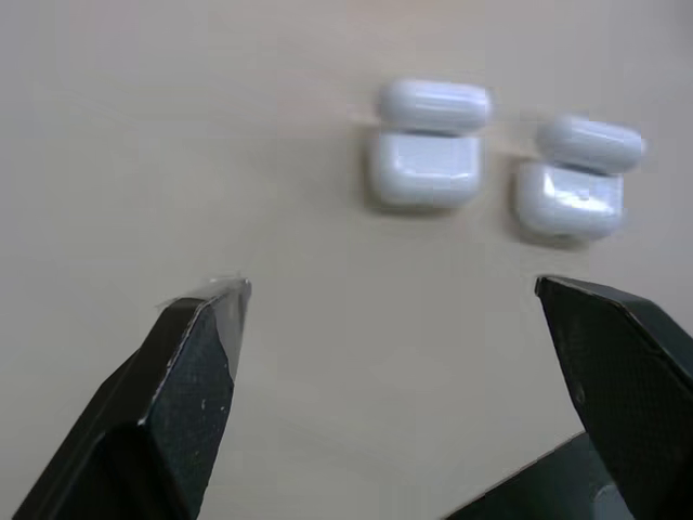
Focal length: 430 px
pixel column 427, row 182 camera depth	18.0 cm
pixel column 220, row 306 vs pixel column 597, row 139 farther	Pixel column 597, row 139
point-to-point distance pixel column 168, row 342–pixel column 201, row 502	2.8 cm
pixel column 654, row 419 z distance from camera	6.2 cm
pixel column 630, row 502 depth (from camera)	6.6 cm
